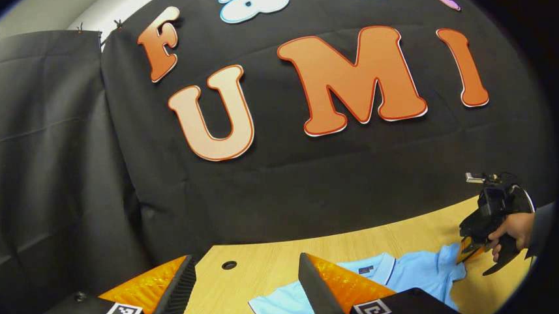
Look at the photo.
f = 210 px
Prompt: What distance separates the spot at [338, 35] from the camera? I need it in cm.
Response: 48.4

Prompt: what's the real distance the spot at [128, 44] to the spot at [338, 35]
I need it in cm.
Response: 81.9

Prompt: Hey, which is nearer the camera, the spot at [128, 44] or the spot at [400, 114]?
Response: spot at [400, 114]

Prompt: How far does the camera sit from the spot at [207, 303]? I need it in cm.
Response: 40.9

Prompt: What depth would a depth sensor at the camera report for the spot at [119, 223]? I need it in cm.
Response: 57.9

